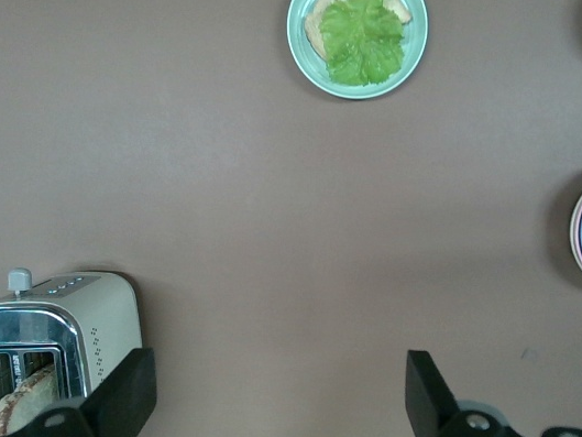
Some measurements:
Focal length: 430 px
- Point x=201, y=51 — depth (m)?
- About 0.625 metres from the camera.
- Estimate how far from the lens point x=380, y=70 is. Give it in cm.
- Point x=380, y=70 sits about 59.9 centimetres away.
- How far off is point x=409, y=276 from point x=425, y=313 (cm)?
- approx 6.4 centimetres
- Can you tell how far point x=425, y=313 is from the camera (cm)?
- Maybe 65.7 centimetres.
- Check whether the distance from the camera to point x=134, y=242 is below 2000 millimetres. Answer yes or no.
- yes
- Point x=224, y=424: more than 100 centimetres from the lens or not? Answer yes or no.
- no
